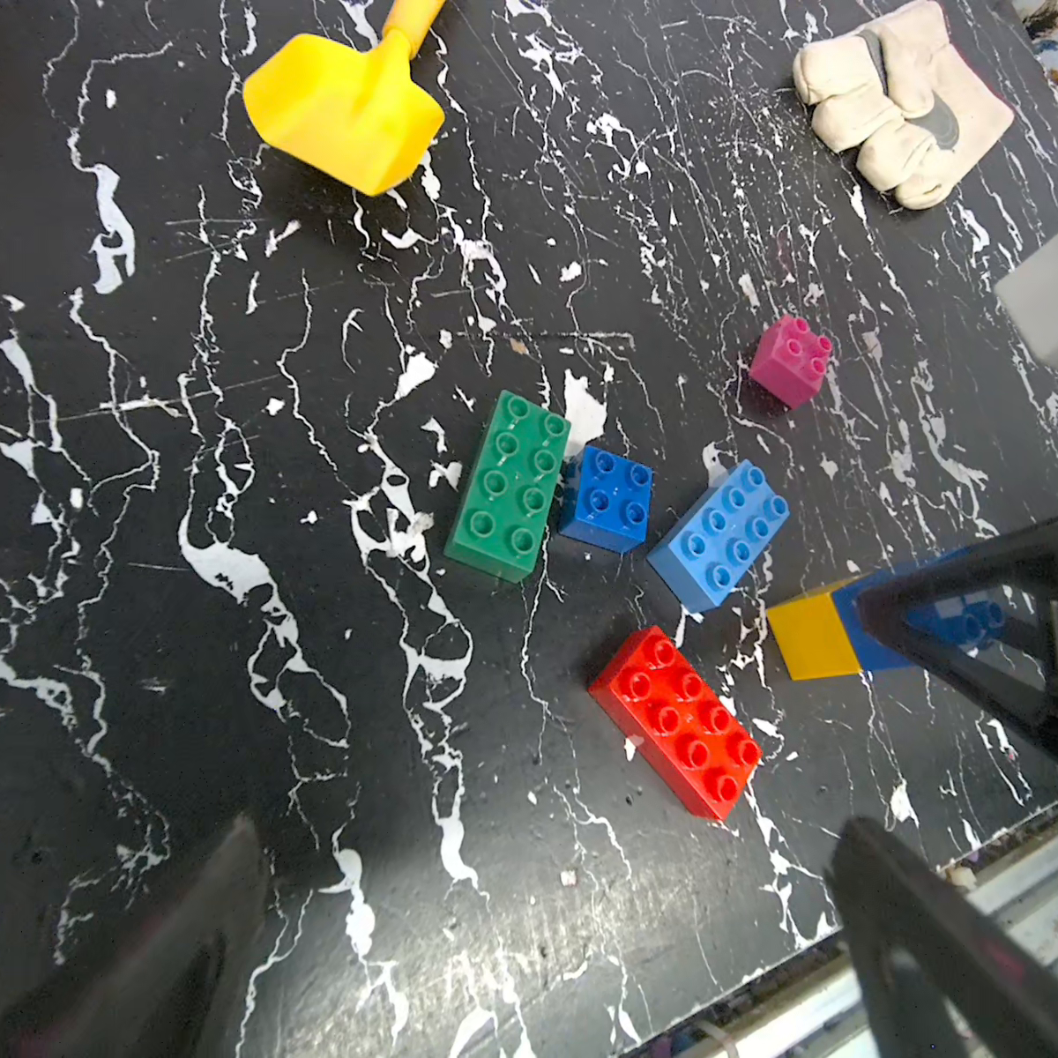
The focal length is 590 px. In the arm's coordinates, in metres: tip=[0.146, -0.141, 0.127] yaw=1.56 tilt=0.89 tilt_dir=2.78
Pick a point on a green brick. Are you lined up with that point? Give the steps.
Green brick: at (509, 487)
Where the gripper would land if it went straight down: (414, 799)
Offset right in the picture ≈ 0.024 m
Offset up in the picture ≈ 0.101 m
Picture right, in the arm's axes = (cos(yaw), sin(yaw)) = (cos(1.56), sin(1.56)) = (0.011, 1.000)
Picture up, in the arm's axes = (-sin(yaw), cos(yaw)) = (-1.000, 0.011)
Move = offset right × picture right + offset up × picture up = 0.024 × (0.011, 1.000) + 0.101 × (-1.000, 0.011) = (-0.101, 0.025) m
Goal = tip + move = (0.146, -0.141) + (-0.101, 0.025) = (0.045, -0.116) m
Length of the move = √((-0.101)² + 0.025²) = 0.104 m
Lined up (within 0.02 m)? 0.104 ≥ 0.02, so no
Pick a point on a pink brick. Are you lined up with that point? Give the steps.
Pink brick: at (791, 361)
Where the gripper would land if it went straight down: (414, 799)
Offset right in the picture ≈ 0.170 m
Offset up in the picture ≈ 0.186 m
Picture right, in the arm's axes = (cos(yaw), sin(yaw)) = (cos(1.56), sin(1.56)) = (0.011, 1.000)
Picture up, in the arm's axes = (-sin(yaw), cos(yaw)) = (-1.000, 0.011)
Move = offset right × picture right + offset up × picture up = 0.170 × (0.011, 1.000) + 0.186 × (-1.000, 0.011) = (-0.184, 0.172) m
Goal = tip + move = (0.146, -0.141) + (-0.184, 0.172) = (-0.038, 0.031) m
Length of the move = √((-0.184)² + 0.172²) = 0.252 m
Lined up (within 0.02 m)? 0.252 ≥ 0.02, so no
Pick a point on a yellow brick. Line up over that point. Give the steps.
Yellow brick: at (808, 629)
Where the gripper would land if it went straight down: (414, 799)
Offset right in the picture ≈ 0.160 m
Offset up in the picture ≈ 0.059 m
Picture right, in the arm's axes = (cos(yaw), sin(yaw)) = (cos(1.56), sin(1.56)) = (0.011, 1.000)
Picture up, in the arm's axes = (-sin(yaw), cos(yaw)) = (-1.000, 0.011)
Move = offset right × picture right + offset up × picture up = 0.160 × (0.011, 1.000) + 0.059 × (-1.000, 0.011) = (-0.057, 0.161) m
Goal = tip + move = (0.146, -0.141) + (-0.057, 0.161) = (0.089, 0.020) m
Length of the move = √((-0.057)² + 0.161²) = 0.171 m
Lined up already (within 0.02 m)? 0.171 ≥ 0.02, so no
